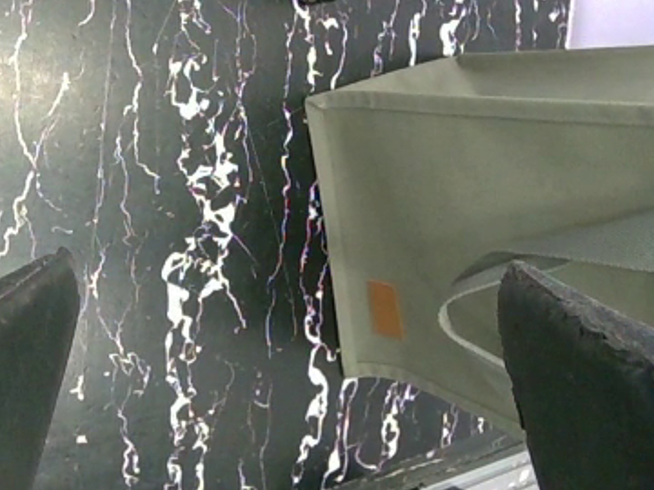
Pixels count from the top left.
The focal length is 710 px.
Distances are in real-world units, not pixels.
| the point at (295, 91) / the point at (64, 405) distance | 0.28 m. |
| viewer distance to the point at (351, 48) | 0.58 m. |
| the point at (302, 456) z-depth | 0.61 m. |
